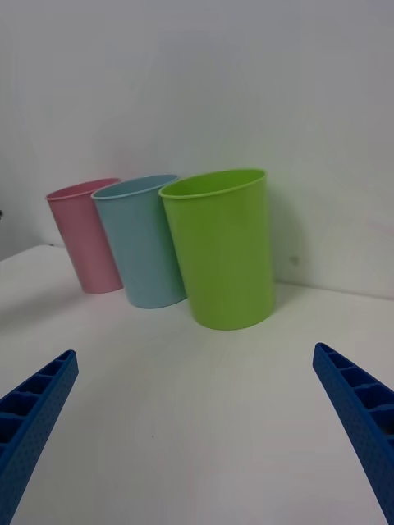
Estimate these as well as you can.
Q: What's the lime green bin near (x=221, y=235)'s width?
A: The lime green bin near (x=221, y=235) is approximately 14.1 cm in width.
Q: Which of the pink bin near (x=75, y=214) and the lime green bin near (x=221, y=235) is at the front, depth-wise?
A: Looking at the pink bin near (x=75, y=214) and the lime green bin near (x=221, y=235), the camera sits closer to the lime green bin.
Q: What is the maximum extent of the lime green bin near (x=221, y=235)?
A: End to end, the lime green bin near (x=221, y=235) spans about 26.6 cm.
